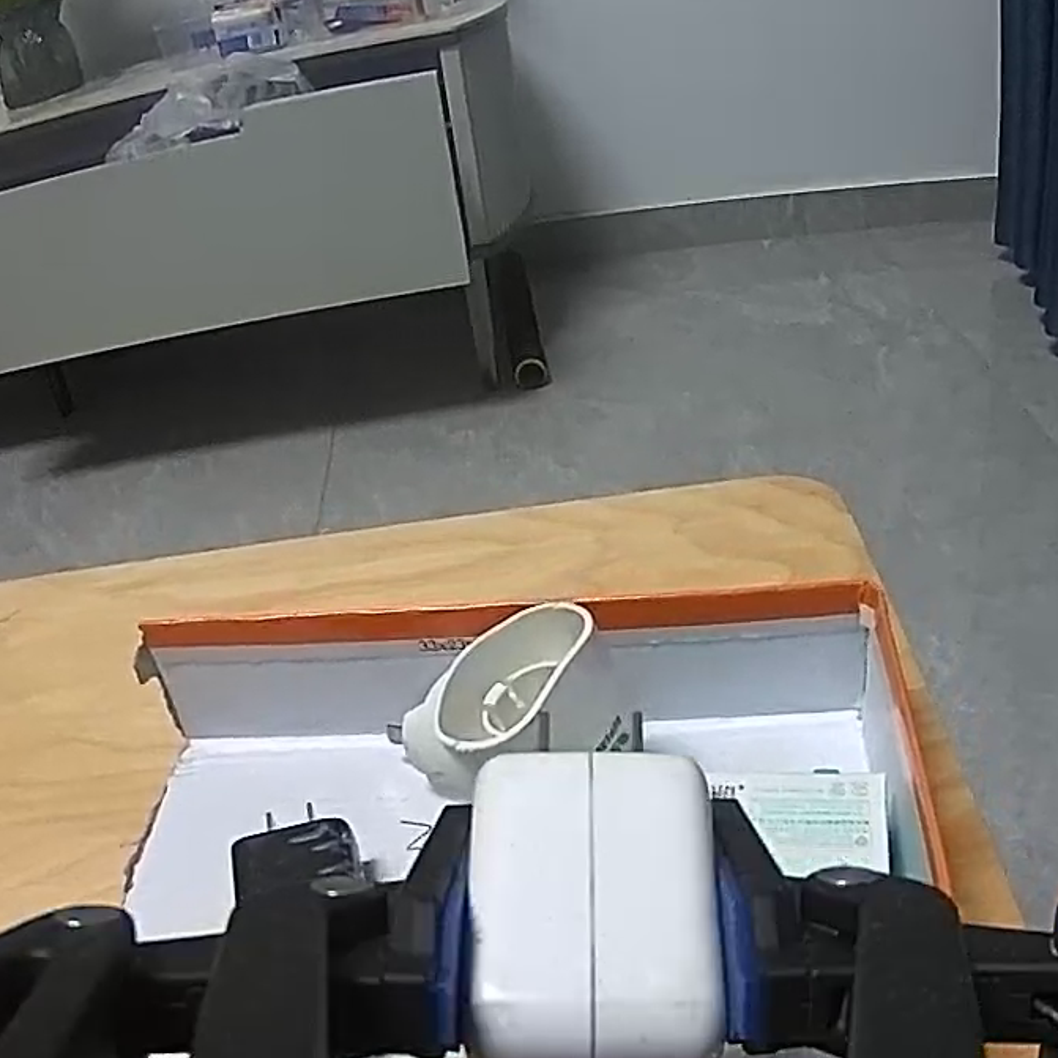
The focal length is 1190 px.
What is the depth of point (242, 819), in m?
0.347
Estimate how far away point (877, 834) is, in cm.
27.5
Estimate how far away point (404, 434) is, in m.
1.355
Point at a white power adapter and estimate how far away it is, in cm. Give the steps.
Location: (595, 942)
Endpoints: (470, 952), (719, 952)
Apparent span = 719 - 470 = 249 px
True span: about 2.3 cm
Depth = focal length * true span / apparent span = 1190 * 2.3 / 249 = 11.0 cm
